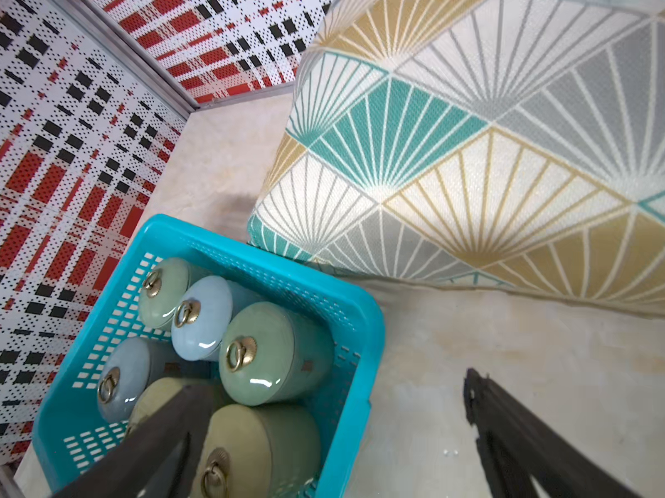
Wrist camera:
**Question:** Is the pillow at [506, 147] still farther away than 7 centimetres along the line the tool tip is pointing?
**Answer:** Yes

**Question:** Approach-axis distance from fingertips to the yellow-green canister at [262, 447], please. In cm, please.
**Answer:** 5.9 centimetres

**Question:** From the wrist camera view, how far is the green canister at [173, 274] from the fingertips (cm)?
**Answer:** 29.7 centimetres

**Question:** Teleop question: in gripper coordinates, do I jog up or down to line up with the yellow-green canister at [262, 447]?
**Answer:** Down

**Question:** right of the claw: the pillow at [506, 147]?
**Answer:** Yes

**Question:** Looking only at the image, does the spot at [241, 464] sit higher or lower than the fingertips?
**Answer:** Lower

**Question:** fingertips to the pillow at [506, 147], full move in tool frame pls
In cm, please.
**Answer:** Right: 9.3 centimetres, then up: 6.4 centimetres, then forward: 9.8 centimetres

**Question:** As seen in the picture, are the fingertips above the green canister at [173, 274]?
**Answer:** No

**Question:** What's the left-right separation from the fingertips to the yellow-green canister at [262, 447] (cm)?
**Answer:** Left: 5.4 centimetres

